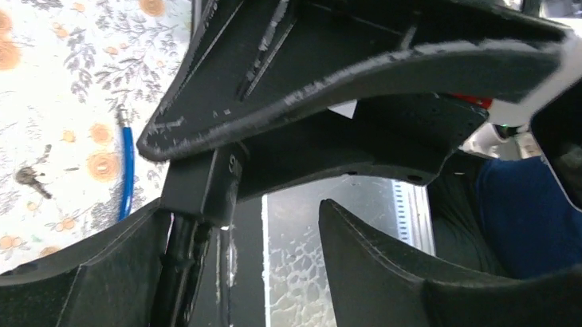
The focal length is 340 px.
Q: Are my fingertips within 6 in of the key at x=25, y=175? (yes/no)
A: no
